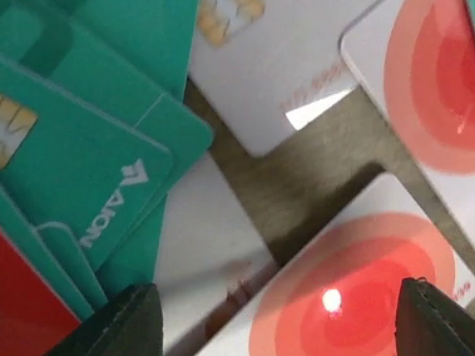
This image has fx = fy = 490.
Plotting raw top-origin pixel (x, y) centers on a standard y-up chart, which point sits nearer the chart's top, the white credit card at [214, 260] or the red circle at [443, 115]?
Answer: The white credit card
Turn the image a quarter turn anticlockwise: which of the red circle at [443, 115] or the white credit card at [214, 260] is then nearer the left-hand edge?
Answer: The red circle
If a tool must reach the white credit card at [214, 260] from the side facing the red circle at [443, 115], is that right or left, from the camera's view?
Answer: Right
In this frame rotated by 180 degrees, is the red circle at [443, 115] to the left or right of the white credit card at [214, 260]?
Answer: Left
